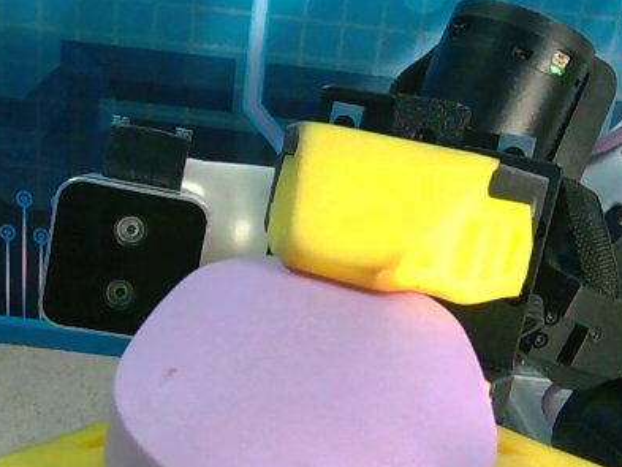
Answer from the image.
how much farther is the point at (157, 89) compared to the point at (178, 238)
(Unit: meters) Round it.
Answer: 0.44
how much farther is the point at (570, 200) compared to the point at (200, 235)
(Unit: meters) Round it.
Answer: 0.07
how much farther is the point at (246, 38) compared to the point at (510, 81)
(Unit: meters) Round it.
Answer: 0.38
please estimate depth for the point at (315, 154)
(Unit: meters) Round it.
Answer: 0.10
